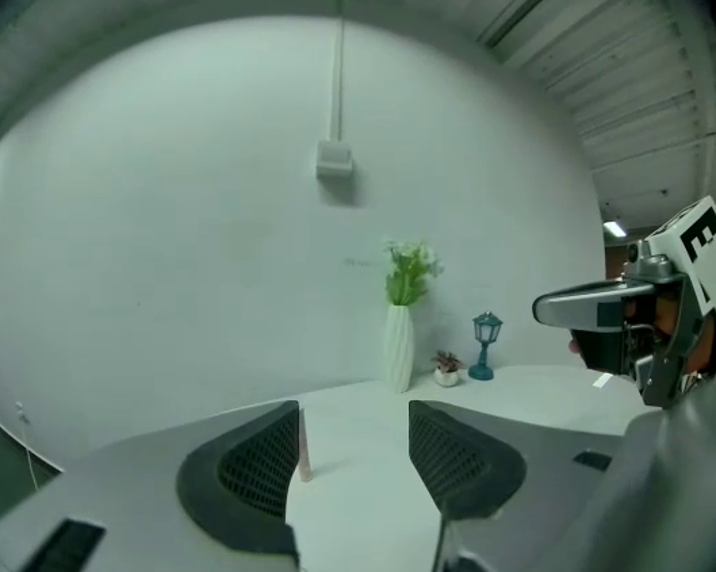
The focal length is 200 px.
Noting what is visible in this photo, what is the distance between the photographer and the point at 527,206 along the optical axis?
0.684 m

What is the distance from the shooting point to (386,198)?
0.536 metres

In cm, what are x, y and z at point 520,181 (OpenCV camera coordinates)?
(67.0, -44.3, 68.0)

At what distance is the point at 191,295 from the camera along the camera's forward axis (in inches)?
16.34

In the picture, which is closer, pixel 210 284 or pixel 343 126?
pixel 210 284

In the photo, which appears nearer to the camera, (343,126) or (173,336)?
(173,336)

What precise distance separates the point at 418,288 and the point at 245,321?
0.413m

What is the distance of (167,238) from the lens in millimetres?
399

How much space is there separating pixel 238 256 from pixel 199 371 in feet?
1.028

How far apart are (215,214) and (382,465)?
2.035 ft

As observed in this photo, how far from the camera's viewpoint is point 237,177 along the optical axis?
0.444m

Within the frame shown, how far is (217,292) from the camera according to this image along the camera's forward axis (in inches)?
16.99

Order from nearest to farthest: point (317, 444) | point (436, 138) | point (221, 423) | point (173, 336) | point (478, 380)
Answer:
point (221, 423), point (317, 444), point (173, 336), point (478, 380), point (436, 138)

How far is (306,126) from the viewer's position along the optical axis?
0.486 metres

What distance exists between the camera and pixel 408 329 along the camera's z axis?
44.3cm

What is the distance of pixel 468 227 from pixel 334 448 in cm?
68.1

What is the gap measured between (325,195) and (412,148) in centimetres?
31.9

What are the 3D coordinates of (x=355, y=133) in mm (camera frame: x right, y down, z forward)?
(-5, -440, 518)

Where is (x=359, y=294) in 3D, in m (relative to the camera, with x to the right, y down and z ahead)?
(0.004, 0.020, 0.514)

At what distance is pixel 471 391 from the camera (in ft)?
1.421

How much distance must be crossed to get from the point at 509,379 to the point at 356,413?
0.449 metres

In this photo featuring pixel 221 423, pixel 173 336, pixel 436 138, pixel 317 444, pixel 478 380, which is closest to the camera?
pixel 221 423

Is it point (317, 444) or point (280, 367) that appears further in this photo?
point (280, 367)
